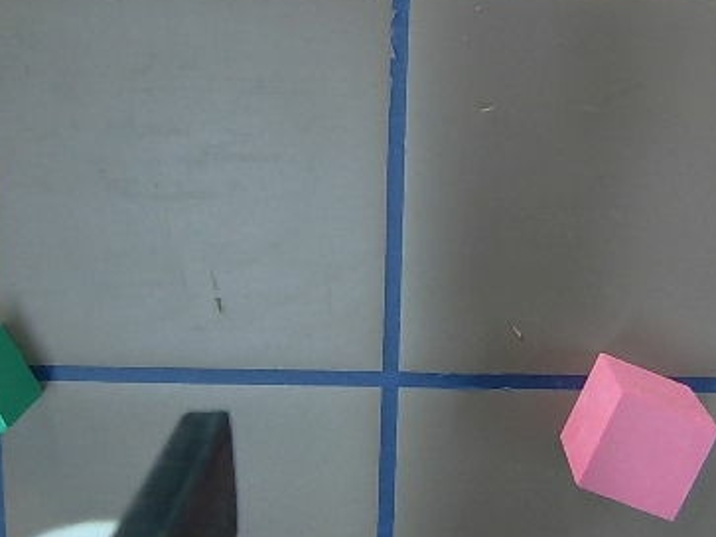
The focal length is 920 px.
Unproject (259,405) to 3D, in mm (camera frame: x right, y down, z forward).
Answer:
(-58, 82, 568)

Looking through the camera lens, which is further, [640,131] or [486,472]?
[486,472]

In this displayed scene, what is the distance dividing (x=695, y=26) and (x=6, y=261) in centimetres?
41.6

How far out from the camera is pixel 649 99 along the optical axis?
50.6 centimetres

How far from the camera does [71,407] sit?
576 mm

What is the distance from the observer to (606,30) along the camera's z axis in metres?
0.498

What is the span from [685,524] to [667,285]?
0.155 metres

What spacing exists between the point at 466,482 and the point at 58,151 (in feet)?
1.018

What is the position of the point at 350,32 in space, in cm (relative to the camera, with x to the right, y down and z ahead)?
(-0.4, -13.1, 50.8)

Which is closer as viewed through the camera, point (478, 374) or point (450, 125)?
point (450, 125)

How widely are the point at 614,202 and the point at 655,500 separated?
0.166 m

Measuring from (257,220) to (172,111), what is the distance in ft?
0.253

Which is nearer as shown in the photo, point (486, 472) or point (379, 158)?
point (379, 158)

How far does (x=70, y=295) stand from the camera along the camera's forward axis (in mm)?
558

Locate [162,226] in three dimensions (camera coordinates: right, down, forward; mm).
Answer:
(-112, -25, 544)

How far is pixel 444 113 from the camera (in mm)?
516

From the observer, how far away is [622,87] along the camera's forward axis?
50.5cm

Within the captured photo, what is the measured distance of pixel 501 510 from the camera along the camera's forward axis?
22.66 inches

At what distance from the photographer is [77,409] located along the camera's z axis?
57.6 centimetres

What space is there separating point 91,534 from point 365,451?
0.176 m

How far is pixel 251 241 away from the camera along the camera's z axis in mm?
543
